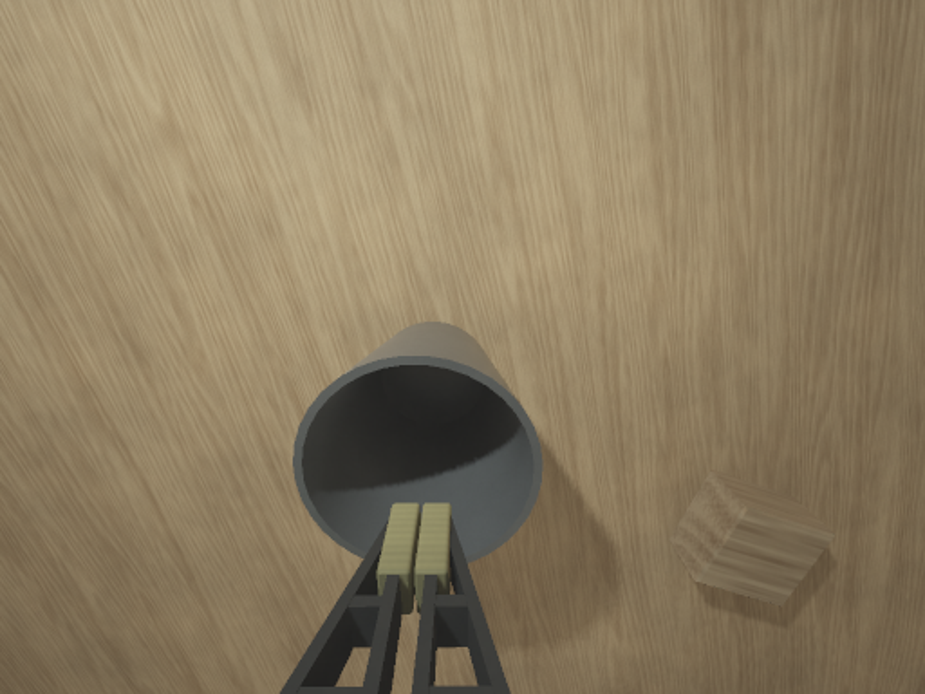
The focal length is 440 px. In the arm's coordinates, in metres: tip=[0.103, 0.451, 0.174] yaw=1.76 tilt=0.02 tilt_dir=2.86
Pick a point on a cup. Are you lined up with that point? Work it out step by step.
Cup: pixel (420, 443)
Going straight down, the gripper lands at: (444, 339)
Offset right in the picture ≈ -0.013 m
Offset up in the picture ≈ -0.048 m
Picture right, in the arm's axes = (cos(yaw), sin(yaw)) = (cos(1.76), sin(1.76)) = (-0.188, 0.982)
Picture up, in the arm's axes = (-sin(yaw), cos(yaw)) = (-0.982, -0.188)
Move = offset right × picture right + offset up × picture up = -0.013 × (-0.188, 0.982) + (-0.048) × (-0.982, -0.188) = (0.050, -0.004) m
Target = tip + move = (0.103, 0.451) + (0.050, -0.004) = (0.153, 0.447) m
Distance to move = √(0.050² + (-0.004)²) = 0.050 m
Lined up (within 0.02 m)? 0.050 ≥ 0.02, so no
